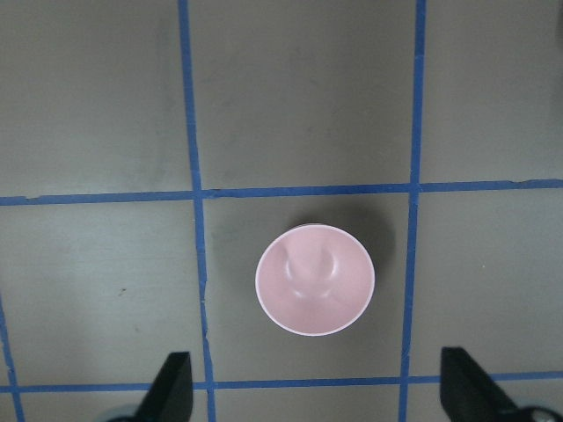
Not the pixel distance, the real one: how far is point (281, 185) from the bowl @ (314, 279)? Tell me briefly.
The distance separating point (281, 185) and the bowl @ (314, 279) is roughly 11.3 cm.
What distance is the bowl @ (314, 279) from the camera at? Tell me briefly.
The bowl @ (314, 279) appears at a camera distance of 46.6 cm.
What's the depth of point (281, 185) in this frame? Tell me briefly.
The z-distance from the camera to point (281, 185) is 44.5 cm.
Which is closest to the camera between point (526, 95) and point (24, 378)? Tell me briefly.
In the depth comparison of point (526, 95) and point (24, 378), the closer one is point (526, 95).
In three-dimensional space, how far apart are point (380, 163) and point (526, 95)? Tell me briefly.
Between point (380, 163) and point (526, 95), the distance is 16.4 cm.
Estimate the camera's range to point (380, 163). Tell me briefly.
From where the picture was taken, point (380, 163) is about 43.9 cm away.
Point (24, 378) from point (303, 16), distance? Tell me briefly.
The segment joining point (24, 378) and point (303, 16) has a length of 53.1 cm.
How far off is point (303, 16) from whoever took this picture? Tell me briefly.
Point (303, 16) sits 40.7 cm from the camera.
